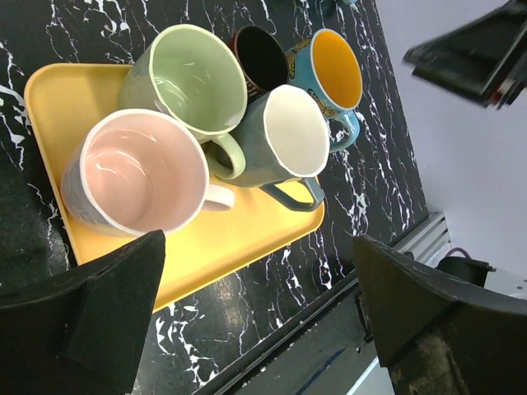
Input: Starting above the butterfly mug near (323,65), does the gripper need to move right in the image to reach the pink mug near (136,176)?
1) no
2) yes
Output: 1
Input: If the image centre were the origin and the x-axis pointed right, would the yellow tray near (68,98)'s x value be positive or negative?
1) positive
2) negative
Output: 2
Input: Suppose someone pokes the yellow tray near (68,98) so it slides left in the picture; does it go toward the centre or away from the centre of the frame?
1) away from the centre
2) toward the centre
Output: 1
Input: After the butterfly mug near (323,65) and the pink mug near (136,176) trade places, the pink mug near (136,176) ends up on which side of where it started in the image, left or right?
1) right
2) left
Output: 1
